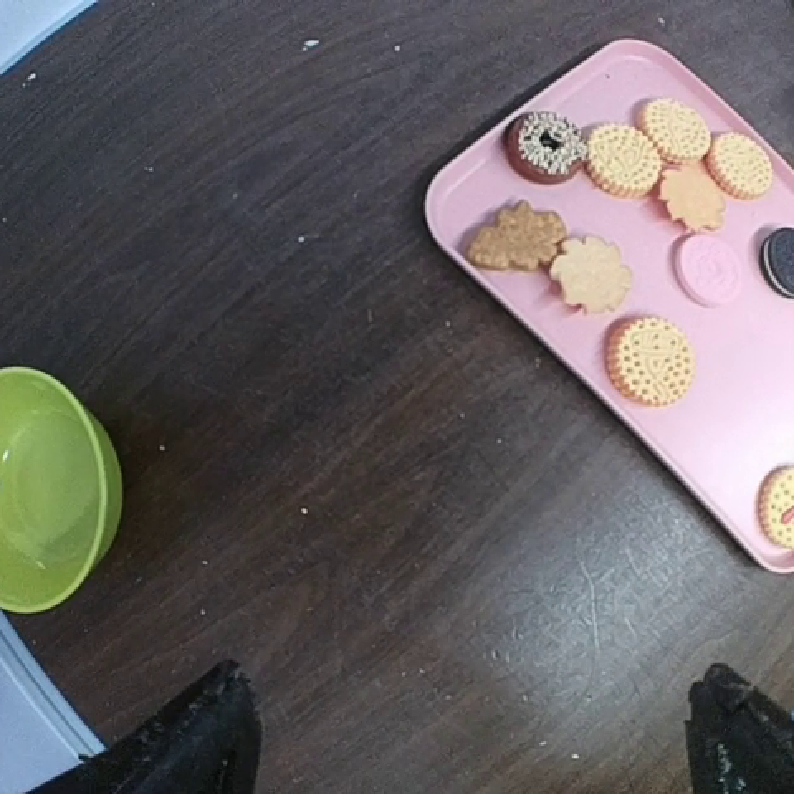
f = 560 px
Operator: Taking the lime-green bowl at 28,480 as the fixed target, in which direction, right or left, must the pink tray at 760,412 travel within the frame?
Robot: left
Operator: Would a 50 centimeters advance along the gripper axis move the fingertips beyond the level of the pink tray at 760,412? Return a boolean.
Robot: True
